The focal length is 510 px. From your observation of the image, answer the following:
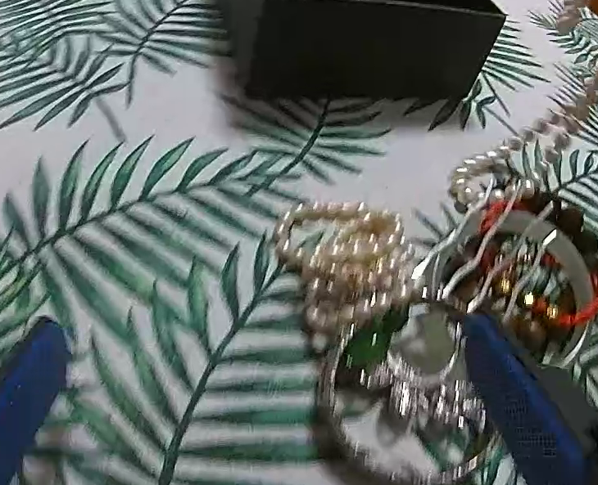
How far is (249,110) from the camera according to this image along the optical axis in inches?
8.77

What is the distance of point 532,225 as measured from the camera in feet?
0.614

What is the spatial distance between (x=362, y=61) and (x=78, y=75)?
136 millimetres

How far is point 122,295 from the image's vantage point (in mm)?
159

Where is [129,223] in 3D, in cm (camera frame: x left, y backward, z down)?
(6.1, -17.5, -0.6)

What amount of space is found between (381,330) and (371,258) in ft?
0.103

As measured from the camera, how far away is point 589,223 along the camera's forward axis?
0.229 m

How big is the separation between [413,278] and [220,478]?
0.091 metres

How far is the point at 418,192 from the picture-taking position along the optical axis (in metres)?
0.215

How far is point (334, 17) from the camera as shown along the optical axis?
0.644 ft

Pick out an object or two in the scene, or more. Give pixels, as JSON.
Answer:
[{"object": "pearl necklace", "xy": [597, 81]}]

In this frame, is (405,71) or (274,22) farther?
(405,71)

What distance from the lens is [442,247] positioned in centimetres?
17.9

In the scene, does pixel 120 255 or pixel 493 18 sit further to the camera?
pixel 493 18

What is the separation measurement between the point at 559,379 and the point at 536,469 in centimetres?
1.8

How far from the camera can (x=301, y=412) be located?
0.492 feet

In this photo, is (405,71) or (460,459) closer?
(460,459)

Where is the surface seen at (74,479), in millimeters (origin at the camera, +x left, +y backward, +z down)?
(62, -122, 70)
